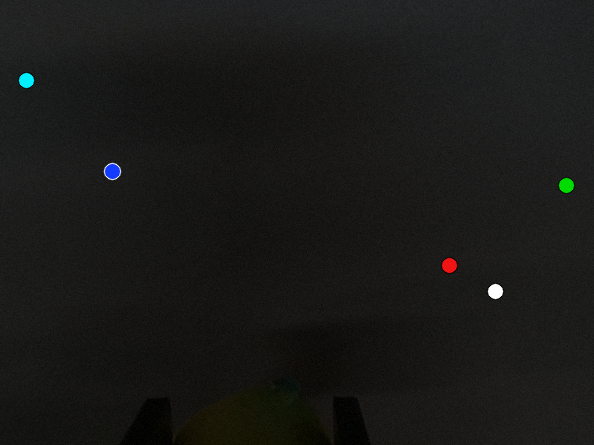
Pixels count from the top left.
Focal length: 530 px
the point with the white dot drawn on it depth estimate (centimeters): 17
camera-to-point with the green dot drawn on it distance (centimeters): 16
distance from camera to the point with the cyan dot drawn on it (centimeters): 16
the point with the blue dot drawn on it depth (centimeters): 17
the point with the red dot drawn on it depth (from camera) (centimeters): 17
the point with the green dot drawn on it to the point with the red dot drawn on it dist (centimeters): 4
